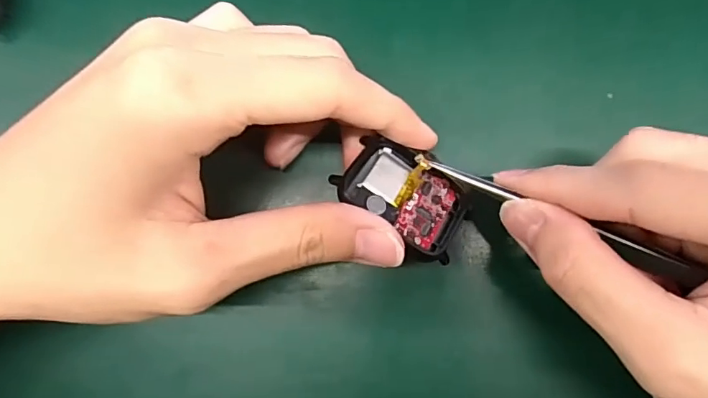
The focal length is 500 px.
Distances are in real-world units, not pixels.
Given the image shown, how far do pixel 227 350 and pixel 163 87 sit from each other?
10.7 centimetres

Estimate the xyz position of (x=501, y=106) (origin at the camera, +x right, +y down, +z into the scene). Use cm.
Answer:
(6.2, -3.8, 20.3)

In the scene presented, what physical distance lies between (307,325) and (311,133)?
0.240 feet

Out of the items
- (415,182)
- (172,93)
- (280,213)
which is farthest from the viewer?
(415,182)

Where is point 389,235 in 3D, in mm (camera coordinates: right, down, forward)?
(12, 12, 159)

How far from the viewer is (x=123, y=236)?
0.478 ft

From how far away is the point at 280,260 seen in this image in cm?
15.6

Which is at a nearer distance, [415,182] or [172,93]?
[172,93]

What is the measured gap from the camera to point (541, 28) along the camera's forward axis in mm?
205

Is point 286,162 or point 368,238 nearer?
point 368,238

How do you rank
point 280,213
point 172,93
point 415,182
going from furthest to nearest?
point 415,182 → point 280,213 → point 172,93

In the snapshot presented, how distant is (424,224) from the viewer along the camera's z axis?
0.176 meters

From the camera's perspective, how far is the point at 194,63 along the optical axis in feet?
0.448

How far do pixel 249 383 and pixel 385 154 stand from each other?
10.2cm

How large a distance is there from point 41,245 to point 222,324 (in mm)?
69

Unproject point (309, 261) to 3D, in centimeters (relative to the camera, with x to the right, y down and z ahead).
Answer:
(-1.3, 2.0, 16.0)

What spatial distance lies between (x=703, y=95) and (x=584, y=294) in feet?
0.380

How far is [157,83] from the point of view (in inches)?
5.17

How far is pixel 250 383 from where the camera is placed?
7.80 inches

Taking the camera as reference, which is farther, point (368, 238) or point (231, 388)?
point (231, 388)

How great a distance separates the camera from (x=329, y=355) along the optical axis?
0.647ft

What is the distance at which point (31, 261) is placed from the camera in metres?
0.148

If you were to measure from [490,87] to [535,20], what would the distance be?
35 millimetres
